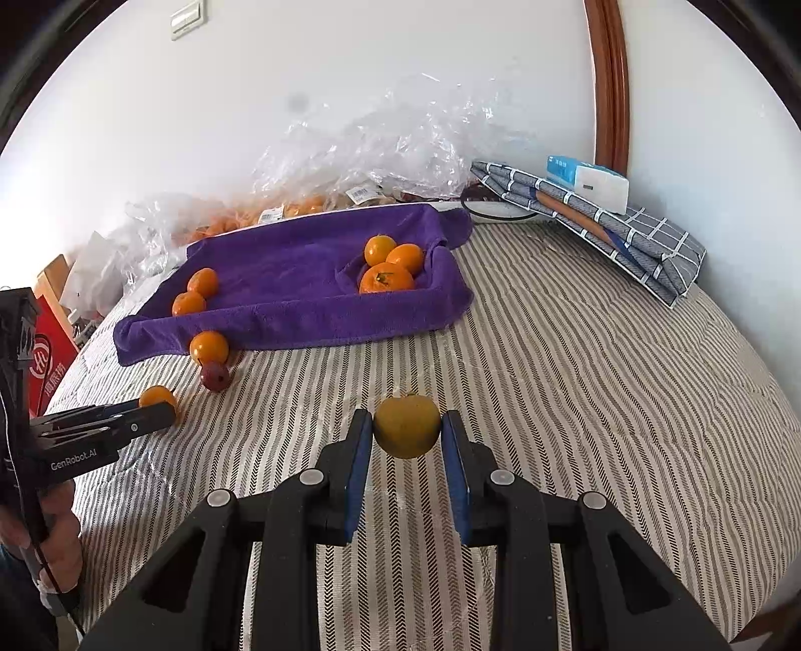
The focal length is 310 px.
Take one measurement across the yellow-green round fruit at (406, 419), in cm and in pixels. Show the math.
Physical size ≈ 2.5 cm
Edge pixels: (404, 396), (411, 458)
Size in the image = √((411 − 404)² + (458 − 396)²) = 62 px
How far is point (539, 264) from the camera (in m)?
0.297
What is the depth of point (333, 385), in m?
0.198
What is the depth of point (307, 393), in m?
0.194
